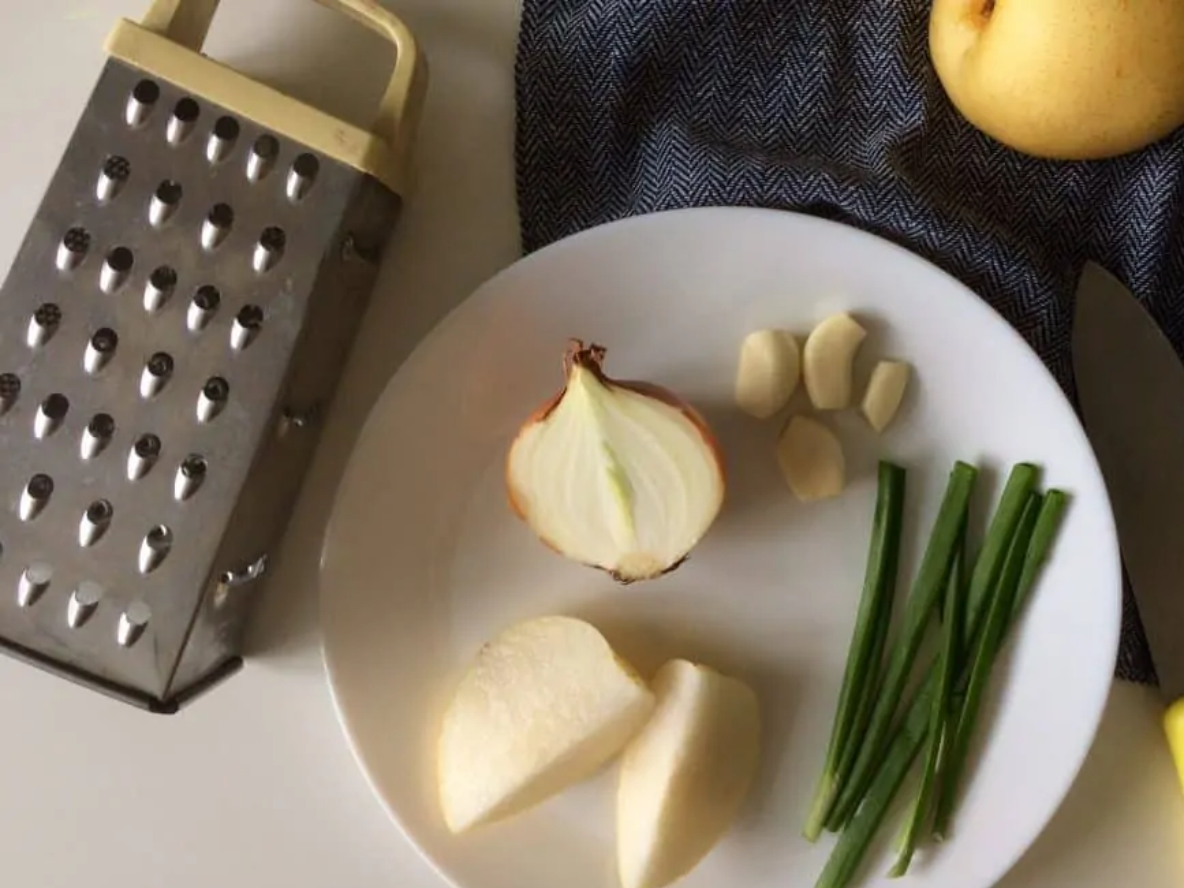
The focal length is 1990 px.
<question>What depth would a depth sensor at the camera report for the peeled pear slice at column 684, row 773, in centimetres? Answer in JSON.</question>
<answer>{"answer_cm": 62.0}</answer>
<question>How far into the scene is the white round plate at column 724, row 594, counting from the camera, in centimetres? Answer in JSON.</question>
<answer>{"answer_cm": 65.2}</answer>
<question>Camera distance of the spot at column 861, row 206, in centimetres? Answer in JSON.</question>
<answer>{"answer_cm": 64.3}</answer>
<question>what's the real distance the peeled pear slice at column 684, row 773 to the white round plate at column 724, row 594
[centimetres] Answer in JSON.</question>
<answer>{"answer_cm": 6.5}</answer>
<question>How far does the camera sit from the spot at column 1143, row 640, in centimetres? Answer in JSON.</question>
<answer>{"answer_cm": 65.1}</answer>
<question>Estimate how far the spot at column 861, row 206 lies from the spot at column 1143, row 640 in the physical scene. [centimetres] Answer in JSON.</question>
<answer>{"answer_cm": 16.9}</answer>
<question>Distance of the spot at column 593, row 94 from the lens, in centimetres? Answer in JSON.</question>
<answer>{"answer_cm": 65.2}</answer>
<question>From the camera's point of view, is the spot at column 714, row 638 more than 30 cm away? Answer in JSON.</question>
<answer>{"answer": true}</answer>
